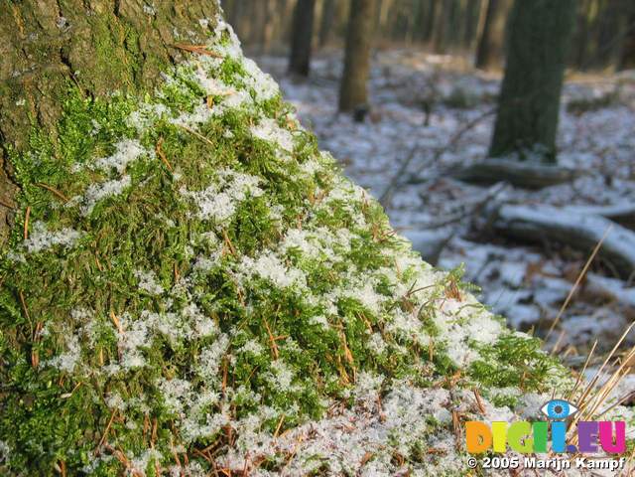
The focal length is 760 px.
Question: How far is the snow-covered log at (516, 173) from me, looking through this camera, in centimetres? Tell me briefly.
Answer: The estimated depth of the snow-covered log at (516, 173) from the camera is 432.5cm.

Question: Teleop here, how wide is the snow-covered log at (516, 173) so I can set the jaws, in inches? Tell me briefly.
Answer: The snow-covered log at (516, 173) is approximately 5.6in in width.

